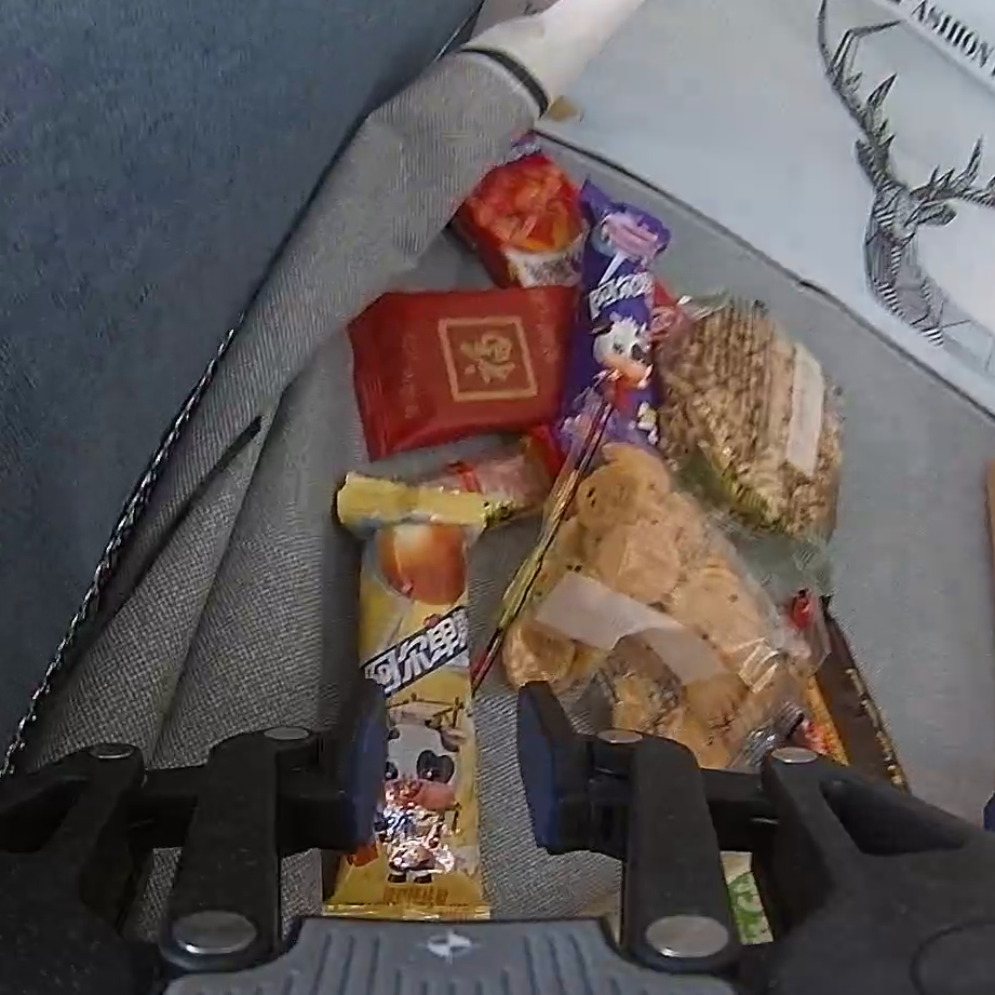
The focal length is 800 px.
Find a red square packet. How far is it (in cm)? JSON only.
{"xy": [467, 368], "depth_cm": 25.0}
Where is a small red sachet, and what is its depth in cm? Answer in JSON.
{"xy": [526, 217], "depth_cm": 29.7}
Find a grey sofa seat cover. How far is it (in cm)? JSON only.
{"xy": [899, 455], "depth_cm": 32.2}
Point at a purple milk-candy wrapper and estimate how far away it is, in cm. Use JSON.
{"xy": [618, 325], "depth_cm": 25.1}
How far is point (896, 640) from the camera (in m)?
0.275
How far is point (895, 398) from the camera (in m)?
0.339
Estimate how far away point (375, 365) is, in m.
0.249
